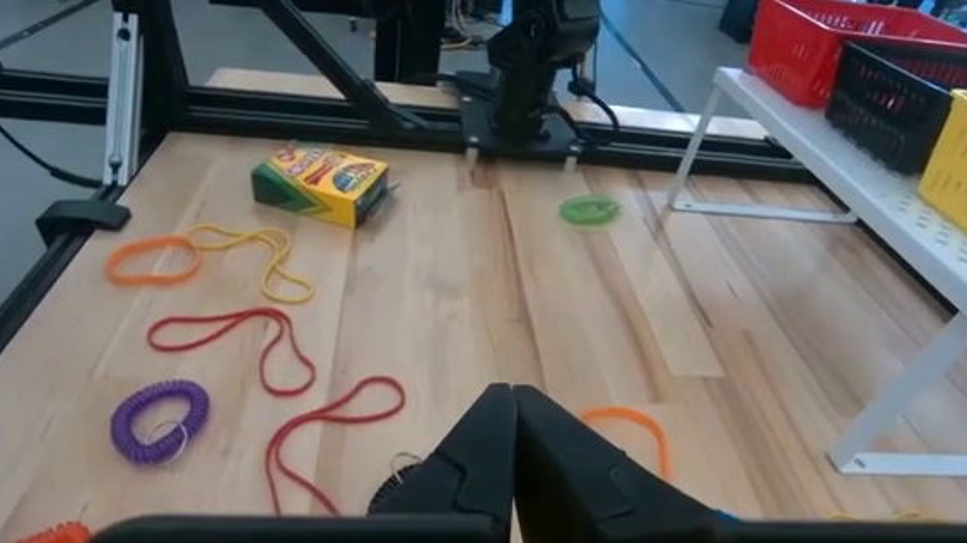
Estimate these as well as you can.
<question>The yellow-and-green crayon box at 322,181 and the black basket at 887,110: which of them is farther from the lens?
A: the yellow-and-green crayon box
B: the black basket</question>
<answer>A</answer>
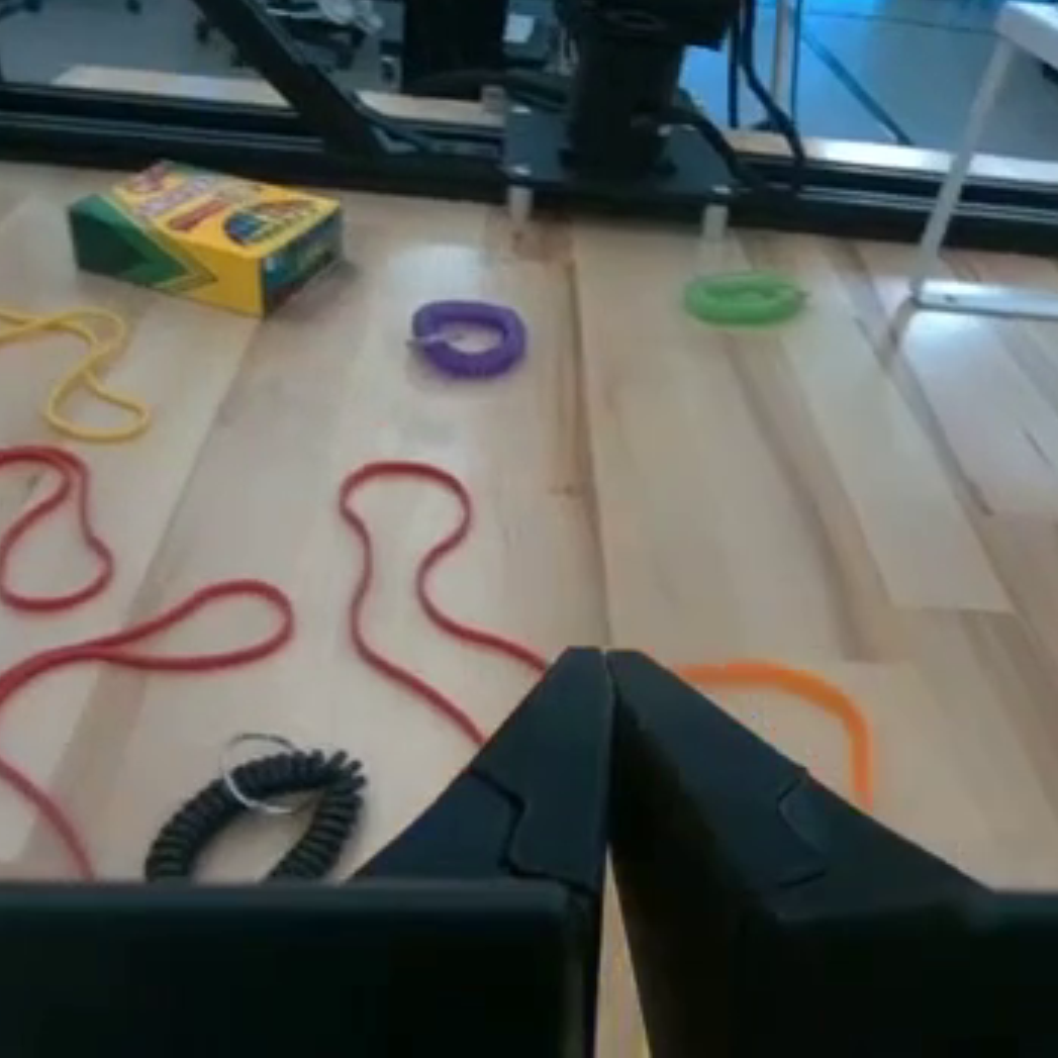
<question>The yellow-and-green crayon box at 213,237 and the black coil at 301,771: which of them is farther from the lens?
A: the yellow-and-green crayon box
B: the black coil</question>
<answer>A</answer>
